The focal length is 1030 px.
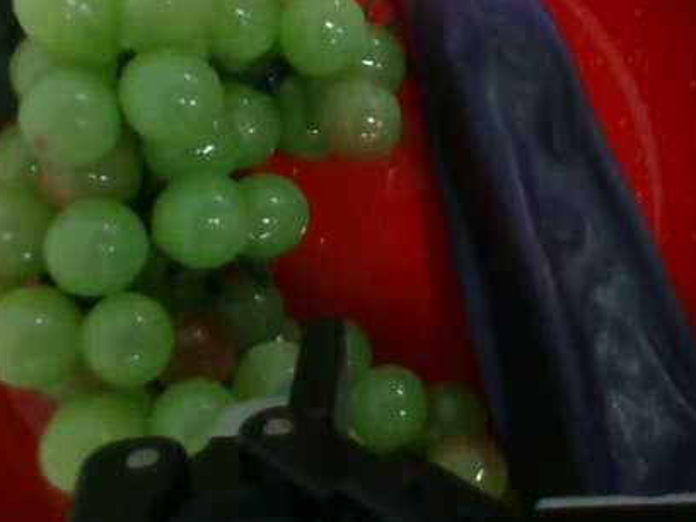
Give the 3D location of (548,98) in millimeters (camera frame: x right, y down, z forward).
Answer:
(44, -36, 225)

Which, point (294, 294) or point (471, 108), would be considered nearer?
point (471, 108)

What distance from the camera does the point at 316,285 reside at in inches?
10.42

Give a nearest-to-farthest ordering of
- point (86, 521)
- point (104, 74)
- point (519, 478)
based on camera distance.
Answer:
point (86, 521) → point (104, 74) → point (519, 478)

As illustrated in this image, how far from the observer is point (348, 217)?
26.5 centimetres

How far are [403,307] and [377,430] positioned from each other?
1.59 inches

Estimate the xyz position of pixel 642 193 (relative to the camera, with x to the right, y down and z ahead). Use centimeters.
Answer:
(7.5, -1.7, 26.1)

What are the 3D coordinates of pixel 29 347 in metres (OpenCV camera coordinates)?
(-0.062, 0.017, 0.208)

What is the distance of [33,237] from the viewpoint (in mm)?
218

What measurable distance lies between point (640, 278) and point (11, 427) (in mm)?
156

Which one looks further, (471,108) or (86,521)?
(471,108)

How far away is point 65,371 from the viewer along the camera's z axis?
214 millimetres

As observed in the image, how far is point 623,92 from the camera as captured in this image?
0.261 meters

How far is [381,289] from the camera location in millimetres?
264

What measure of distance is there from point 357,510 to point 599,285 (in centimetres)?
11.5

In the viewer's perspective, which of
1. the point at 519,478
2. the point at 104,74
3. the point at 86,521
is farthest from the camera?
the point at 519,478

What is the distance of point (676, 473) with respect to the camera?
21.2cm

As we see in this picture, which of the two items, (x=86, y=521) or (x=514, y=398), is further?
(x=514, y=398)

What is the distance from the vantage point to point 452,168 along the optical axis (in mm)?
245

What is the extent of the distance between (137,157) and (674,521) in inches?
5.51

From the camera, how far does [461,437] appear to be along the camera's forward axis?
0.246 m

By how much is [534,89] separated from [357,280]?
0.229 feet

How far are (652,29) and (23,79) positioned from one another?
0.149 m
